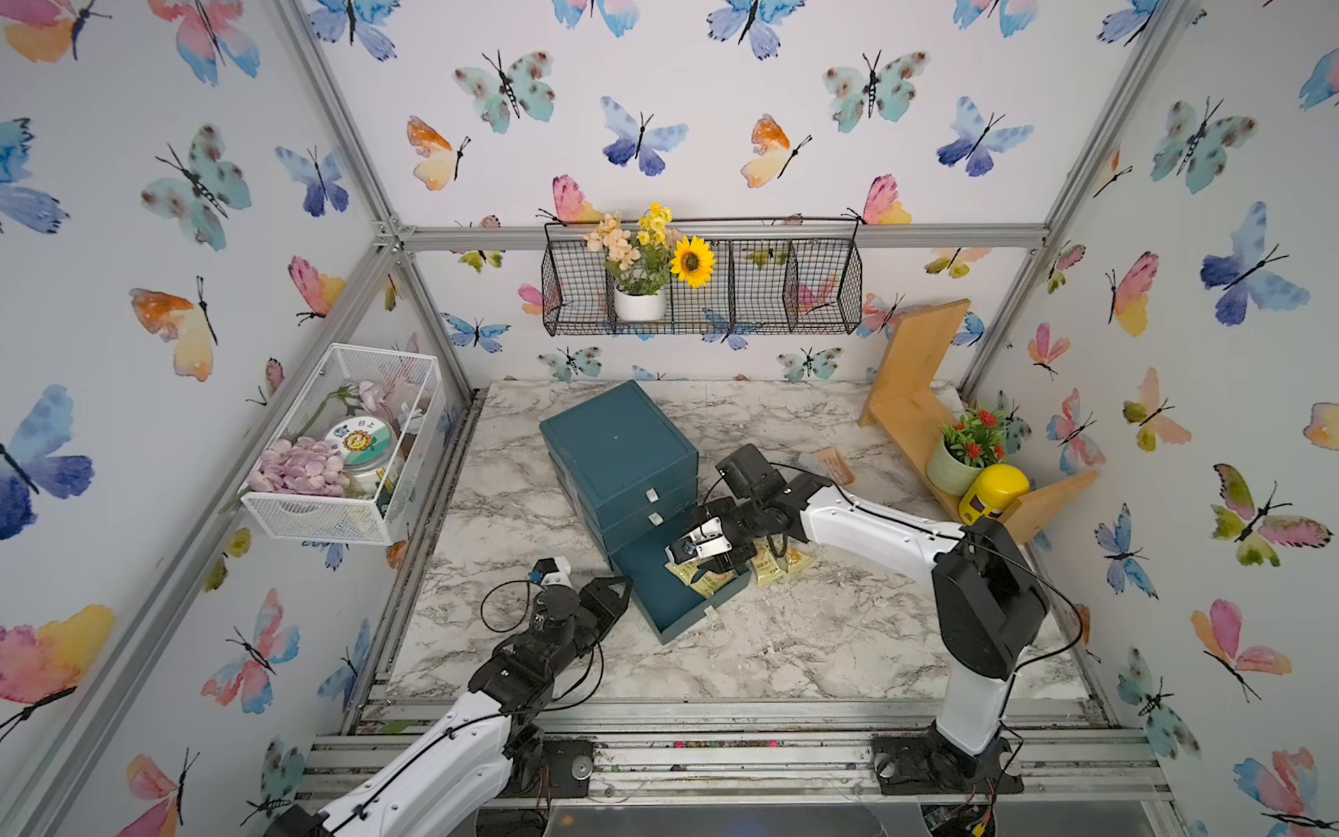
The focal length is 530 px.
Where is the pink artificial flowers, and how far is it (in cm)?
(305, 464), 60.6 cm
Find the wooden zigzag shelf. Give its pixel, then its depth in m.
(906, 416), 1.096 m
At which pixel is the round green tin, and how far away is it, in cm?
(365, 443), 66.6 cm
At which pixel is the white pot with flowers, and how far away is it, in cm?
(646, 271), 92.7 cm
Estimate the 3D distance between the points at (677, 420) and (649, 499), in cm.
37.8
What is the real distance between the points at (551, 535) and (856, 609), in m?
0.572
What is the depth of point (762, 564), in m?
0.938
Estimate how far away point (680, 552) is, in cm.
73.6
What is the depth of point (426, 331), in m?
1.090
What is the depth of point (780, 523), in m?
0.652
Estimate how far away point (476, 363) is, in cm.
119.3
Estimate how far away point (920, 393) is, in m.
1.118
